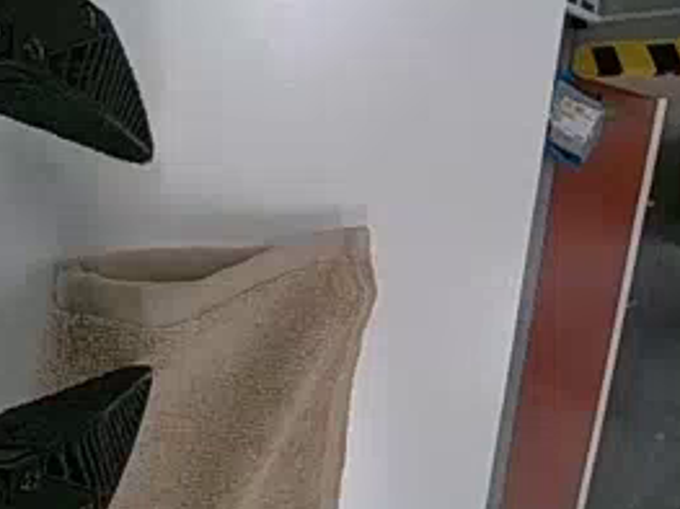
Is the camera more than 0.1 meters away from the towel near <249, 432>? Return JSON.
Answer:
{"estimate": true}
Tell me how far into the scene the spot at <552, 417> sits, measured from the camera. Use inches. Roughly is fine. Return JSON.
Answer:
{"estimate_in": 97}
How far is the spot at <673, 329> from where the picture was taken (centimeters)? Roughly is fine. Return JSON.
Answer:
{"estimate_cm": 341}
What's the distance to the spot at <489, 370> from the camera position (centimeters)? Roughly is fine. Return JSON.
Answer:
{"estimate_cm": 43}
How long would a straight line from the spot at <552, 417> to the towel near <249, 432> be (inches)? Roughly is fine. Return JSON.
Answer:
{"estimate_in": 98}
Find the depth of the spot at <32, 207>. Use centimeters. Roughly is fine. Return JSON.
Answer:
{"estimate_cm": 21}
